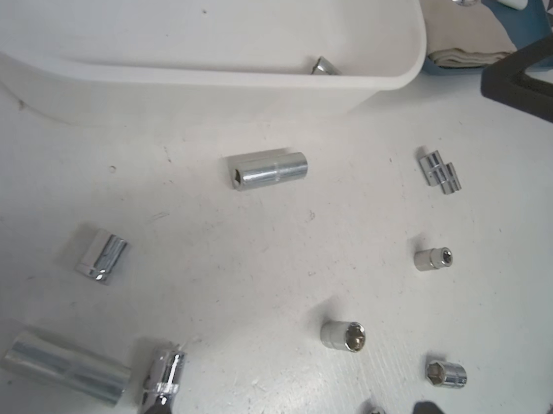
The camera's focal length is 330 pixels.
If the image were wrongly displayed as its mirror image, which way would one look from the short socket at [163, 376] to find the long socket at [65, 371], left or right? right
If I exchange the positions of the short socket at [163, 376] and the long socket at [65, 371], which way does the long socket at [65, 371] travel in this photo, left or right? right
